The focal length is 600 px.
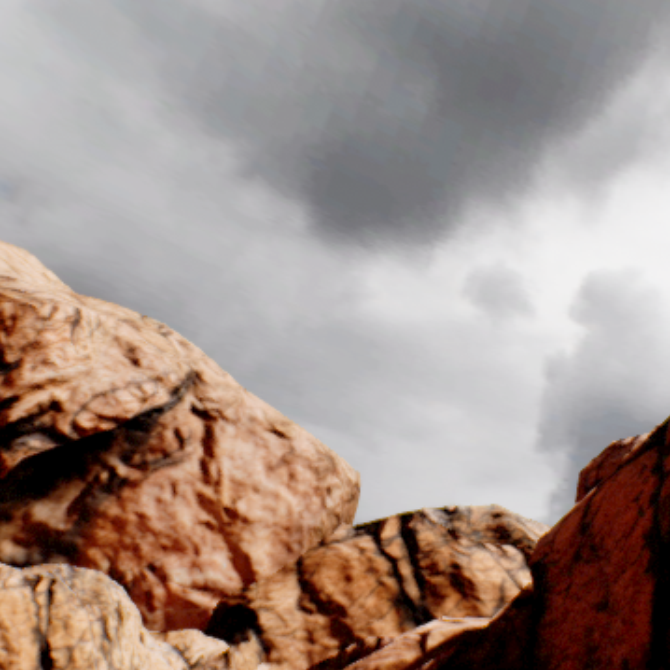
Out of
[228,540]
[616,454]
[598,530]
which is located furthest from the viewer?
[228,540]

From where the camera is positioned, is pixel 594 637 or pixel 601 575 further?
pixel 601 575

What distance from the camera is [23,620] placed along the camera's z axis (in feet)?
79.7

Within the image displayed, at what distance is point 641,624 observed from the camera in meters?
9.99

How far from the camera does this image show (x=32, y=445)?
35104 mm

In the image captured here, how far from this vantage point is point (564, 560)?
1360 cm

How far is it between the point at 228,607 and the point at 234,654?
190 inches

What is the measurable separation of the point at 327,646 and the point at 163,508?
504 inches

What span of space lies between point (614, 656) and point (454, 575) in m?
27.7

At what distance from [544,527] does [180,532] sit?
28.1 meters

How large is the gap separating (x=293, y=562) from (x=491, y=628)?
28662mm

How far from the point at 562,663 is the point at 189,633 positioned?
967 inches

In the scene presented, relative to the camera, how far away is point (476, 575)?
36400 millimetres

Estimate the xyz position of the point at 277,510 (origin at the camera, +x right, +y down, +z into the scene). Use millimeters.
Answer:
(-3533, 11784, 41311)

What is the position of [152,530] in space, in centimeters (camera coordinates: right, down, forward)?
(-1042, 1162, 3774)

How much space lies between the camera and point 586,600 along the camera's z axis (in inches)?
477

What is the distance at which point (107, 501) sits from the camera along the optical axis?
1482 inches

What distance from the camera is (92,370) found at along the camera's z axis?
37.4 m

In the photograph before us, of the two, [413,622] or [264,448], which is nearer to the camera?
[413,622]

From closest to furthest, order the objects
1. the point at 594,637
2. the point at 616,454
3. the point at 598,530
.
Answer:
the point at 594,637 < the point at 598,530 < the point at 616,454

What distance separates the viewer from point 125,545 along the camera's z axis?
37.0m

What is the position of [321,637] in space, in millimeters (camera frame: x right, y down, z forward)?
(-475, 17069, 34434)

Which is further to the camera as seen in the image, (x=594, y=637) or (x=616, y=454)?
(x=616, y=454)
